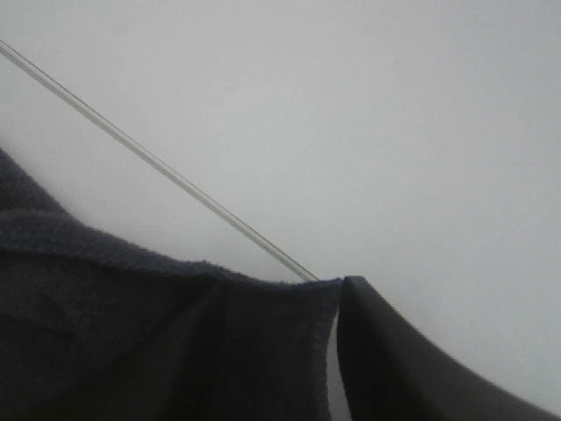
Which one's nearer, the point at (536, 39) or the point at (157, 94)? The point at (157, 94).
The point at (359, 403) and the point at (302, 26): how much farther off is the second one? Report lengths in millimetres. About 145 mm.
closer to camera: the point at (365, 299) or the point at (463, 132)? The point at (365, 299).
